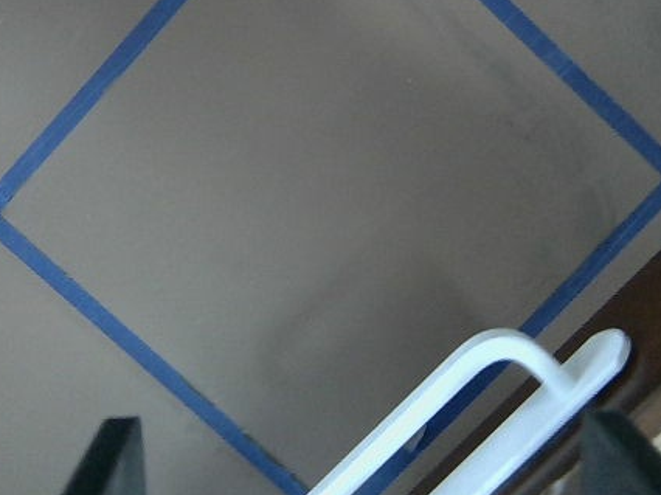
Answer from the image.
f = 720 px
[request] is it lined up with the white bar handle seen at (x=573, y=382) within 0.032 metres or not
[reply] no
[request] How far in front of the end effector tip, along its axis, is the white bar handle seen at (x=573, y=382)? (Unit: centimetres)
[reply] 6.5 centimetres
